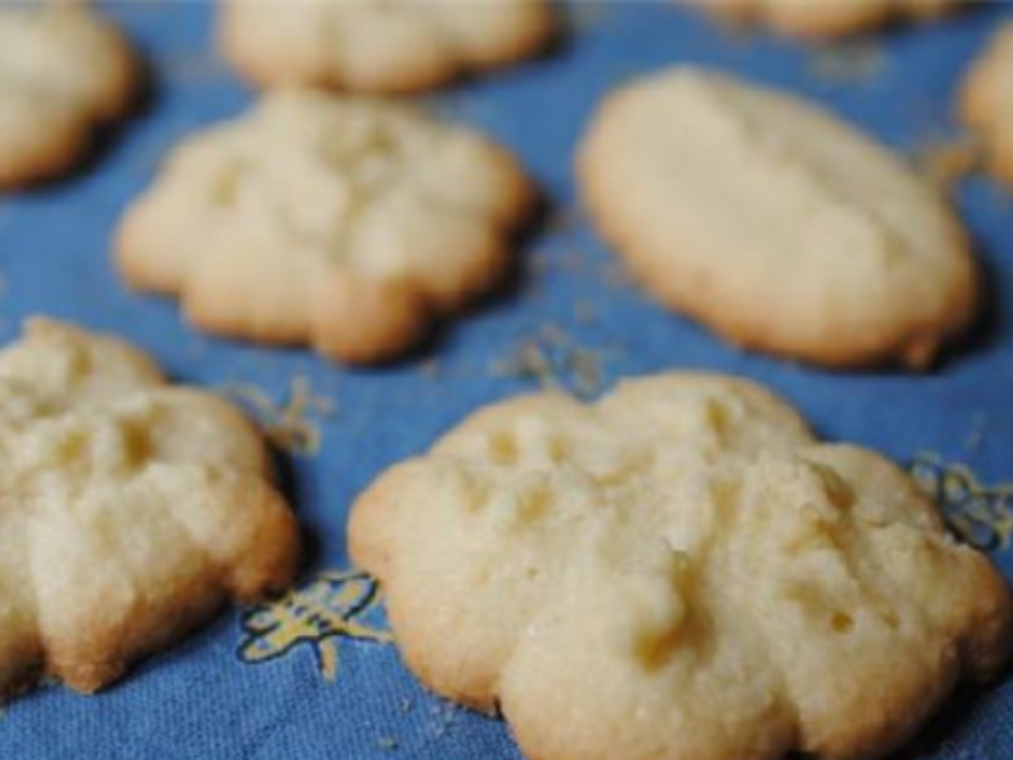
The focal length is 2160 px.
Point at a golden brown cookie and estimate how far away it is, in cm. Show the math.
Pixel: (674, 589)
Endpoints: (350, 541), (1009, 641)
Apparent span = √((1009 - 350)² + (641 - 541)²) = 667 px
Physical span ≈ 4.6 cm
Distance = focal length · physical span / apparent span = 2160 · 4.6 / 667 = 14.9 cm
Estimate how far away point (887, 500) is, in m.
0.157
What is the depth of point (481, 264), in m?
0.183
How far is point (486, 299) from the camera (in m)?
0.184
